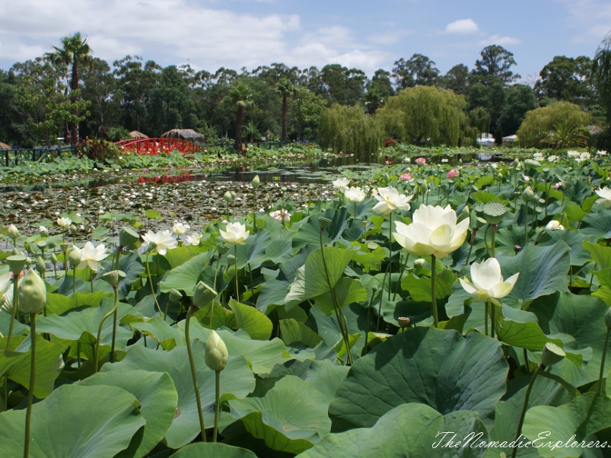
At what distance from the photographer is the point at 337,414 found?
0.59 m

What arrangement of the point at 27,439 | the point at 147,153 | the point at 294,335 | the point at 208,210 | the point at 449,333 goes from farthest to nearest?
the point at 147,153 > the point at 208,210 > the point at 294,335 > the point at 449,333 > the point at 27,439

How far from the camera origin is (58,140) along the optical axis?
21.4 m

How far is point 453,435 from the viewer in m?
0.47

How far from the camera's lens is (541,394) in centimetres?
65

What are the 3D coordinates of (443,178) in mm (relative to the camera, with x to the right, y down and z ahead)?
(1403, -513, 4705)

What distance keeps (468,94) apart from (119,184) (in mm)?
58409

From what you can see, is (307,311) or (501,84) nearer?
(307,311)

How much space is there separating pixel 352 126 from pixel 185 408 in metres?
19.6

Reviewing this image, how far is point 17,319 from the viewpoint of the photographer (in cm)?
116

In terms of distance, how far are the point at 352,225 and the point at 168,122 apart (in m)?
37.4

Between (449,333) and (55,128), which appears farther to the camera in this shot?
(55,128)

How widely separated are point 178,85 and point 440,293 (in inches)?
1593

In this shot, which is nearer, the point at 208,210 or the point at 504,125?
the point at 208,210

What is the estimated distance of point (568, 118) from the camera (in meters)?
24.4

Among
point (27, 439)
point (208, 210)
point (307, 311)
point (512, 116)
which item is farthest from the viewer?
point (512, 116)

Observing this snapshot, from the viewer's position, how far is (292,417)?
0.65 metres

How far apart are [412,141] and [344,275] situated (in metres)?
27.0

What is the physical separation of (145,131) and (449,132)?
24725mm

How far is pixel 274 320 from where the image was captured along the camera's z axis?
4.21 feet

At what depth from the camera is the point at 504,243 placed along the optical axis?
65.6 inches

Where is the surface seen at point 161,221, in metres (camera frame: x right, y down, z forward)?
(-1.63, -0.09, 5.28)

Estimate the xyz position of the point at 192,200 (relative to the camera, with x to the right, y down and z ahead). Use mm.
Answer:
(-1675, -422, 6888)
